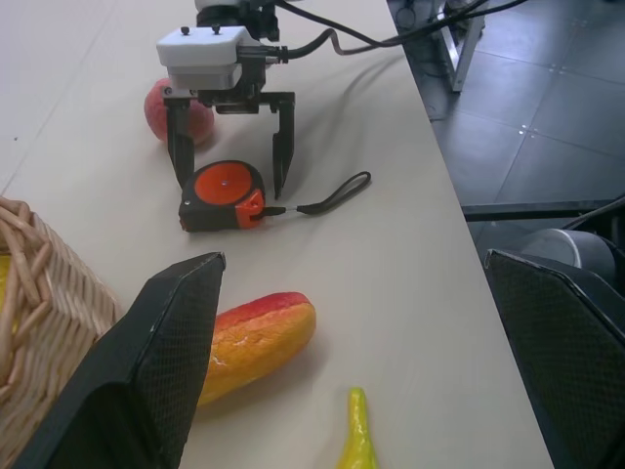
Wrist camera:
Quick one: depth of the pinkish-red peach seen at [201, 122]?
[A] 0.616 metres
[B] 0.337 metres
B
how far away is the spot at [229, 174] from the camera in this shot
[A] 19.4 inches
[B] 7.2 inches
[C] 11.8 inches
C
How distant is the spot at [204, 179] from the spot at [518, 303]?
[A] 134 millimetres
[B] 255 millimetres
B
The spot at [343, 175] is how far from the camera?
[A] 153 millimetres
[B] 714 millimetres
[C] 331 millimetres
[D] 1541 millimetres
C
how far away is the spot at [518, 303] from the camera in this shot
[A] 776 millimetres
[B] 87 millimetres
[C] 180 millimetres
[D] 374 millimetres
B
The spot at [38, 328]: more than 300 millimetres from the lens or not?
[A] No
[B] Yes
A
